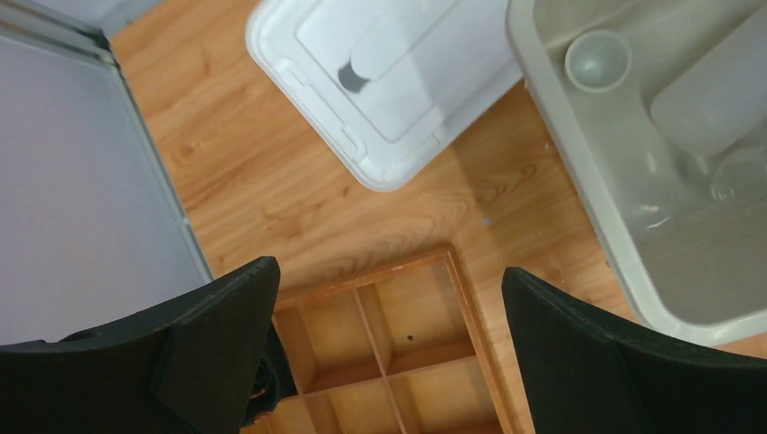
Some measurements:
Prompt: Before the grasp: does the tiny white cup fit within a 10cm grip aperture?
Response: yes

